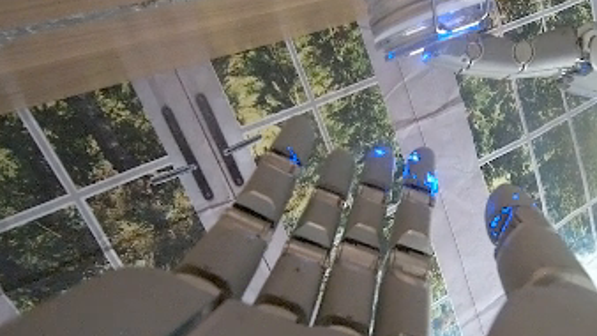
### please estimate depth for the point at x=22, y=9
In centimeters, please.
30.4 centimeters.

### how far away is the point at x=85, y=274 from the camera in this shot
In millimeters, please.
588 millimeters.

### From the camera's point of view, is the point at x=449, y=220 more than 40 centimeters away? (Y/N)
Y.

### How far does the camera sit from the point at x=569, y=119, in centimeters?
74.9 centimeters.

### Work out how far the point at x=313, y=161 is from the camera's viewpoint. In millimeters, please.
644 millimeters.

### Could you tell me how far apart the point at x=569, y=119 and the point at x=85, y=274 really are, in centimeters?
88.2 centimeters.

